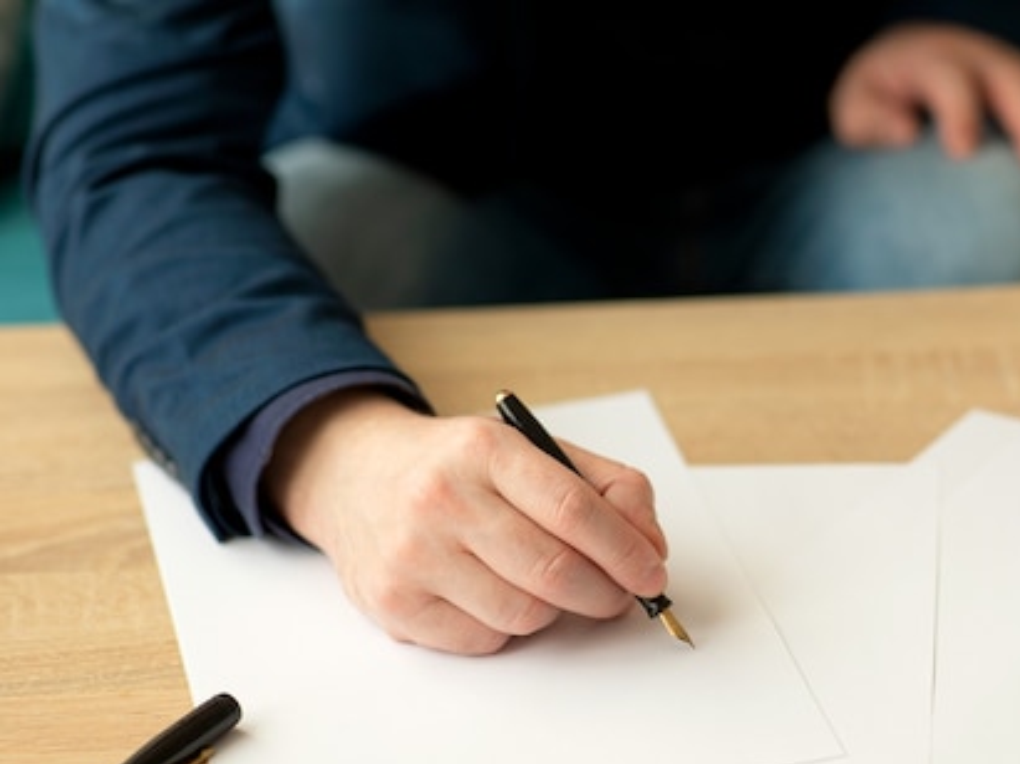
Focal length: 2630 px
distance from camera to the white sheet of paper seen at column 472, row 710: 88.7cm.
